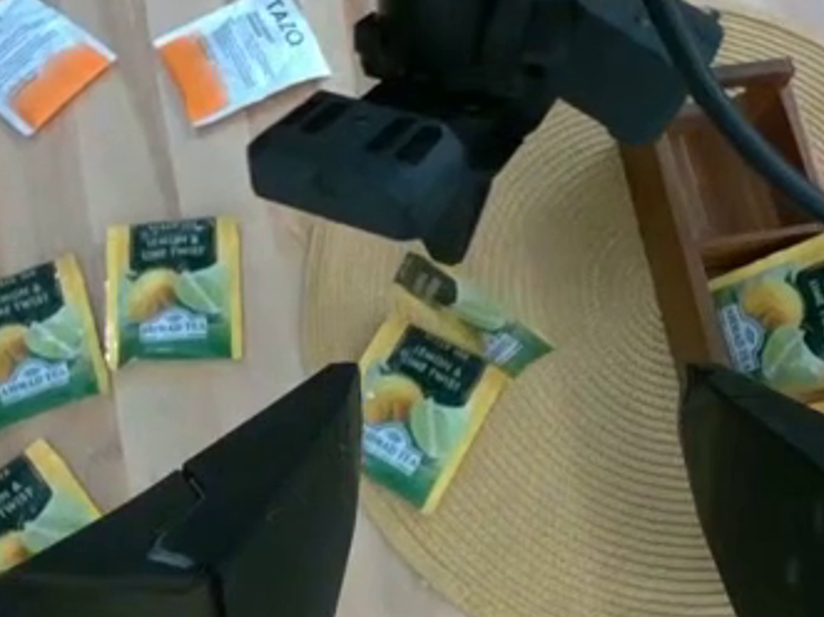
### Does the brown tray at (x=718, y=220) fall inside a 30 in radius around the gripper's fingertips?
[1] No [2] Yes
[2] Yes

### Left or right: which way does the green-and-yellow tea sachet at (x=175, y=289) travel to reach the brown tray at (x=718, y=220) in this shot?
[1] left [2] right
[2] right

